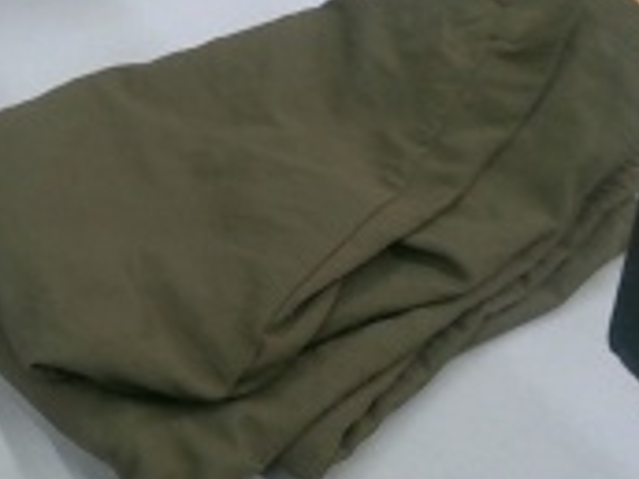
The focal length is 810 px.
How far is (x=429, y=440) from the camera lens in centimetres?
25.4

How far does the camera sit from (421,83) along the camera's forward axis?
0.32 metres

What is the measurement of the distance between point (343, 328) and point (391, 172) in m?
0.07

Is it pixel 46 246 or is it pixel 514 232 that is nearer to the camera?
pixel 46 246

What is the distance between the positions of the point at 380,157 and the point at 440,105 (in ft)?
0.10

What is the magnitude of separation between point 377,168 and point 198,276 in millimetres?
86

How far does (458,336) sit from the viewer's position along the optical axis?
10.63 inches

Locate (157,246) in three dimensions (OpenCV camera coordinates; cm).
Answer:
(-5.2, 0.2, 25.6)

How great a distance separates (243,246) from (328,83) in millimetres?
103

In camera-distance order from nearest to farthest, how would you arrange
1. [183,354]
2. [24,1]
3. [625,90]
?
[183,354]
[625,90]
[24,1]

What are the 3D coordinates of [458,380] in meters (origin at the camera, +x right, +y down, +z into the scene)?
(0.043, 0.045, 0.272)

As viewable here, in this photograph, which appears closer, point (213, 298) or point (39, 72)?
point (213, 298)

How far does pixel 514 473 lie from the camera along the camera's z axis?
0.25 meters

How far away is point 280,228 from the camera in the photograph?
0.850 ft

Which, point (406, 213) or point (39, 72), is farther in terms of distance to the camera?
point (39, 72)

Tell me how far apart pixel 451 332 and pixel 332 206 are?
0.180 feet

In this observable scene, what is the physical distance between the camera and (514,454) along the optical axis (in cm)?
25.7

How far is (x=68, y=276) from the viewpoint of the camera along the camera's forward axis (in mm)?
230

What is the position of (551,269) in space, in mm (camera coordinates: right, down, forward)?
(78, 10, 299)

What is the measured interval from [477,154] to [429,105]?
0.088 ft

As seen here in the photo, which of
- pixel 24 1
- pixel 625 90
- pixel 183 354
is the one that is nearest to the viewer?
pixel 183 354

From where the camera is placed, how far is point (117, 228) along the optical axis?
0.839ft

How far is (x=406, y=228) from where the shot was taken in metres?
0.27
